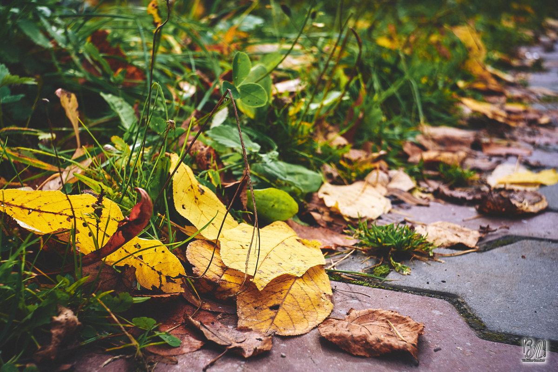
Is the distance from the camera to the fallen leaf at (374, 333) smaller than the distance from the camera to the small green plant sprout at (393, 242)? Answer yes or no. yes
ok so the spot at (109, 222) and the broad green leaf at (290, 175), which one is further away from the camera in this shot the broad green leaf at (290, 175)
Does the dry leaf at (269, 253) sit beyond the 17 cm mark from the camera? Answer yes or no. yes
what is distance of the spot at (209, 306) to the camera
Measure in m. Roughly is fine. 0.27 m
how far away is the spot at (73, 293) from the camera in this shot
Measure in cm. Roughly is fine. 24 cm
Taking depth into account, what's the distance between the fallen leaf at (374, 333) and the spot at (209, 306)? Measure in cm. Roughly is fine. 10 cm
